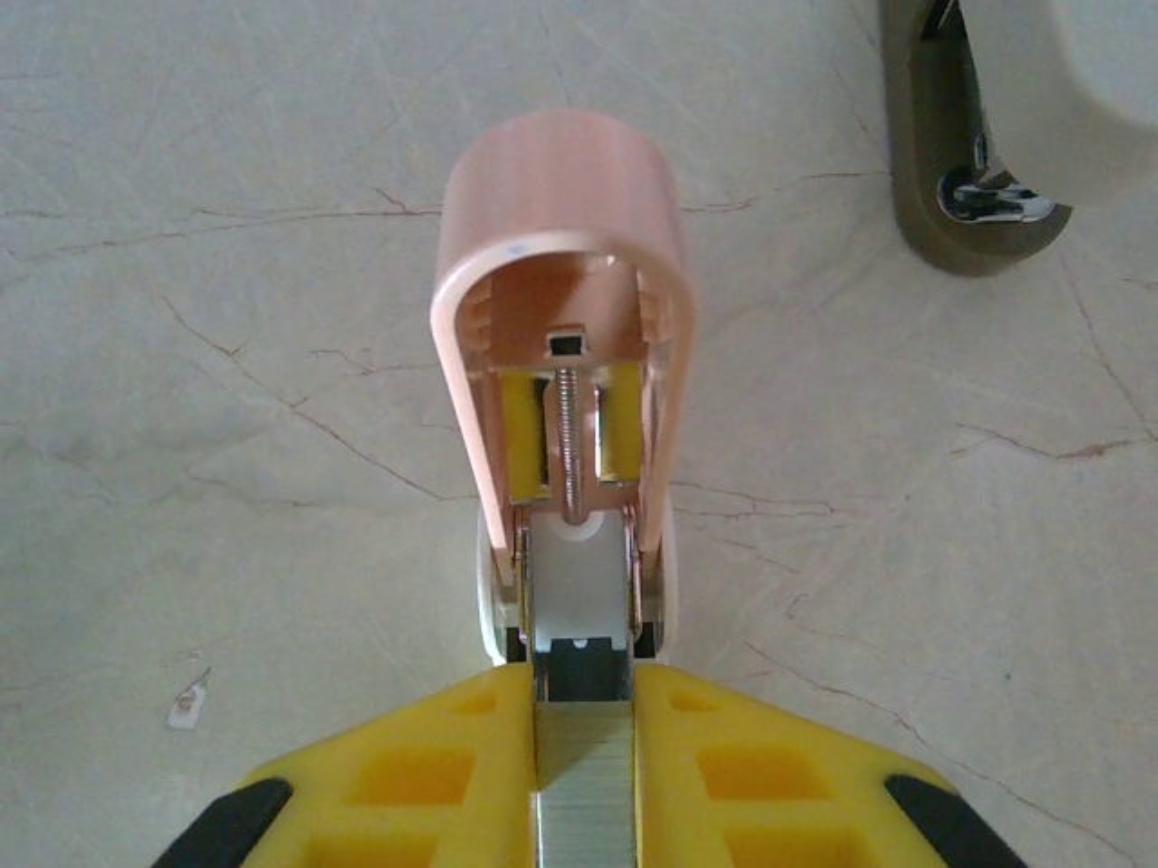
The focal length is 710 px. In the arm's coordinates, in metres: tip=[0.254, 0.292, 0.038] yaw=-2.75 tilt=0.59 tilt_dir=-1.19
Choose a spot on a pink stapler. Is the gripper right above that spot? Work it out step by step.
Pink stapler: at (565, 344)
Going straight down, the gripper lands at: (581, 704)
Error right in the image ≈ -0.001 m
Error up in the image ≈ 0.040 m
Image right, in the arm's axes = (cos(yaw), sin(yaw)) = (cos(-2.75), sin(-2.75)) = (-0.924, -0.382)
Image up, in the arm's axes = (-sin(yaw), cos(yaw)) = (0.382, -0.924)
Move = error right × image right + error up × image up = -0.001 × (-0.924, -0.382) + 0.040 × (0.382, -0.924) = (0.016, -0.037) m
New position = tip + move = (0.254, 0.292) + (0.016, -0.037) = (0.270, 0.255) m
Distance to move = √(0.016² + (-0.037)²) = 0.040 m
Lined up (within 0.02 m)? 0.040 ≥ 0.02, so no
